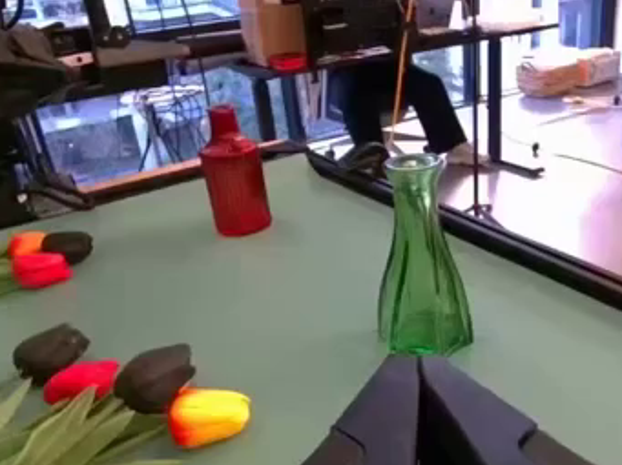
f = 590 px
**Current distance from fingertips to the black tulip seen at (55, 347)?**
Roughly 14.4 in.

**how much do i slide the jaws over and up or down so they're lined up on the orange flower seen at (208, 414)**
3.9 in left and 5.1 in down to line up with the orange flower seen at (208, 414).

